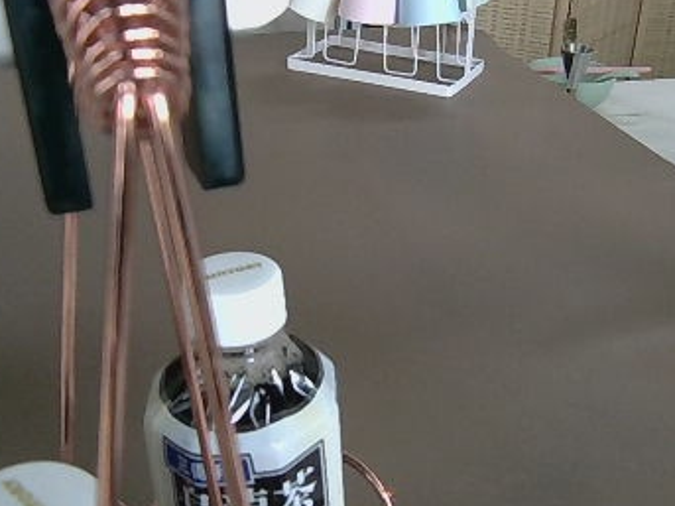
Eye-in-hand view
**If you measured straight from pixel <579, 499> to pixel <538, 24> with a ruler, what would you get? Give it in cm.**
approx 153.0cm

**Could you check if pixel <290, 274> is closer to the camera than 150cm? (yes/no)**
Yes.

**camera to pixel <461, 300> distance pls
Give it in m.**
Around 0.680m.

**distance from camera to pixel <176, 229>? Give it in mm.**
The camera is 124mm from pixel <176, 229>.

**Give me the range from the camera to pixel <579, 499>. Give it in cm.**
Approximately 49.7cm.

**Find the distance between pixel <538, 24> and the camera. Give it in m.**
I'd estimate 1.870m.

